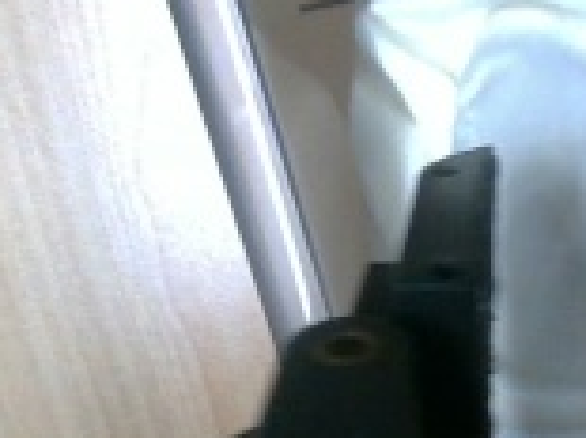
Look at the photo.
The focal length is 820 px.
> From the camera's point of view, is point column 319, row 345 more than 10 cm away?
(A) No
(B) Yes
A
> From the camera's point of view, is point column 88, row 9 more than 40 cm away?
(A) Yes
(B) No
B
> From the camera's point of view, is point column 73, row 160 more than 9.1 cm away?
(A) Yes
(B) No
A
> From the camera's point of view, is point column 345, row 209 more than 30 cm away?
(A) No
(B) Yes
A
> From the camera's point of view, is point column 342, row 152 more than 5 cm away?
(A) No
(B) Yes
B
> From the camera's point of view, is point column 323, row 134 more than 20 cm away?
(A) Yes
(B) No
B
